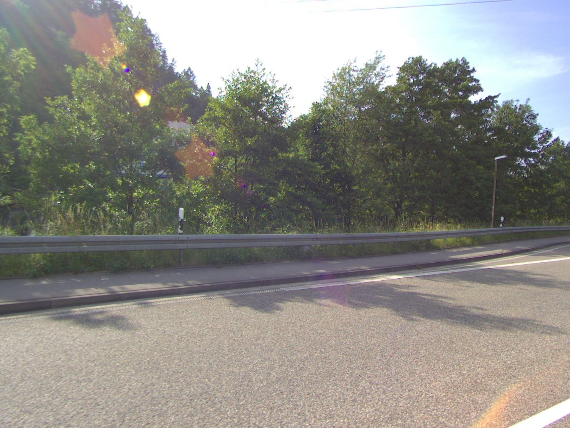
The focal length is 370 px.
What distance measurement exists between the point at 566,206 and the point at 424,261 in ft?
114

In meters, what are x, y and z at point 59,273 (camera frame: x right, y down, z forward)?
(-4.28, 1.08, 6.97)

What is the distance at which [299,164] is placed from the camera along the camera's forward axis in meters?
15.9

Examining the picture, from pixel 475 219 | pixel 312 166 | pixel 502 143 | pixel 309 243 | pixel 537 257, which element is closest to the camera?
pixel 309 243

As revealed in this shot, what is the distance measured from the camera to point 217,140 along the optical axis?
496 inches

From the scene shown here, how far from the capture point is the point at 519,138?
27948 mm

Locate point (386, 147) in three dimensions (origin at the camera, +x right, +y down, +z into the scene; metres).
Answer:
(7.10, -4.48, 26.30)

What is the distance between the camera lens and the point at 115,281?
664 cm

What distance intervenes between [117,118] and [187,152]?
7.95 feet

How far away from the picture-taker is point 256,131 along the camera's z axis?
14696 mm

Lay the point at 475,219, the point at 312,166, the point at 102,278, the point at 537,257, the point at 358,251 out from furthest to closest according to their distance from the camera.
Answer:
the point at 475,219 → the point at 312,166 → the point at 537,257 → the point at 358,251 → the point at 102,278

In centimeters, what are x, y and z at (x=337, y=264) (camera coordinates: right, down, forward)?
(136, 126, 974)

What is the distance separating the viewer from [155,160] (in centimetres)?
1051

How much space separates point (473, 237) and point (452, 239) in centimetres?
277

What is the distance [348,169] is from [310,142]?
2925mm

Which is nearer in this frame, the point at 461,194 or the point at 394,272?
the point at 394,272

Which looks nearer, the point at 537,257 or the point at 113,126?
the point at 113,126

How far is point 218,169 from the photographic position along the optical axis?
14275mm

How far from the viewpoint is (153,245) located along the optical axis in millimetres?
8041

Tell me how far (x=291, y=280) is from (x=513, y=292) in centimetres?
445

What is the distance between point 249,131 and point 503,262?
10.0 m

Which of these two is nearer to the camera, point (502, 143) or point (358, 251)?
point (358, 251)

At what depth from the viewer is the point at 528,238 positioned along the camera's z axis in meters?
22.7
